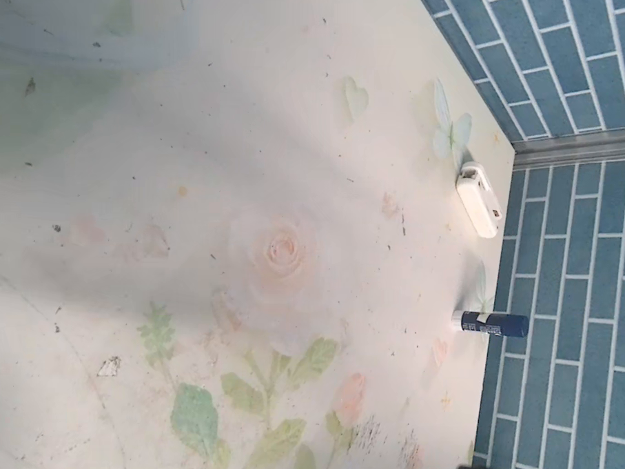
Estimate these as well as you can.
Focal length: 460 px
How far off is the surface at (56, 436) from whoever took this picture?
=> about 262 millimeters
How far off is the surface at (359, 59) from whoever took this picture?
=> about 444 millimeters
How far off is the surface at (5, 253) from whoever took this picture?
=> about 251 millimeters
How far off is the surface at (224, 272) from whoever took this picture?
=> about 336 millimeters
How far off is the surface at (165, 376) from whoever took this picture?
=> about 304 millimeters
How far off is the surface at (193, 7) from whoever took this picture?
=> about 324 millimeters
